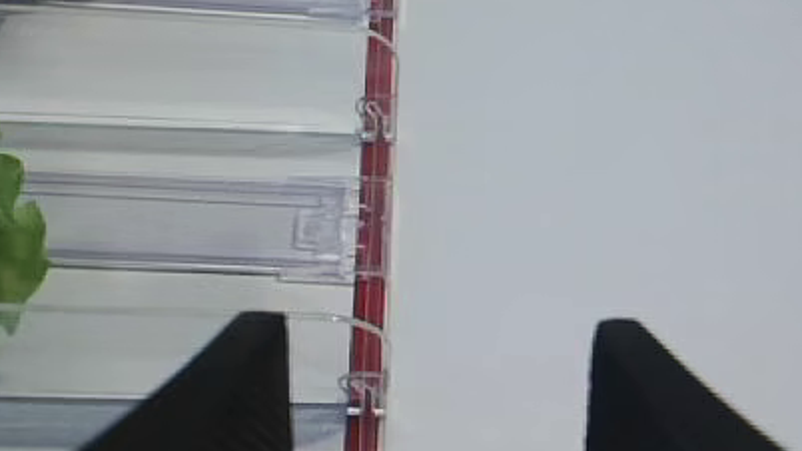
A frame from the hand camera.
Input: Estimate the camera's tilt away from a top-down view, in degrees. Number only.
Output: 33
